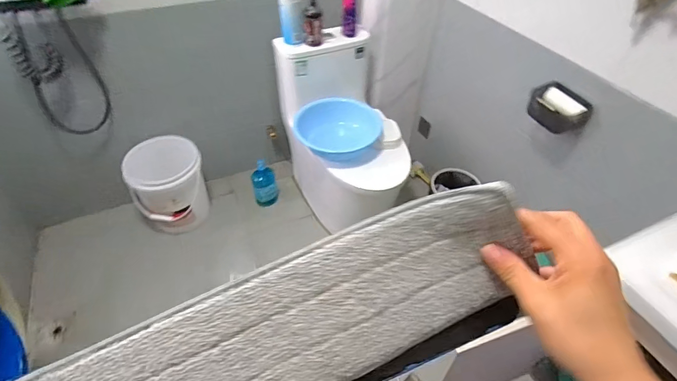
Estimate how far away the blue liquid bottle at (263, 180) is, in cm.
168.7
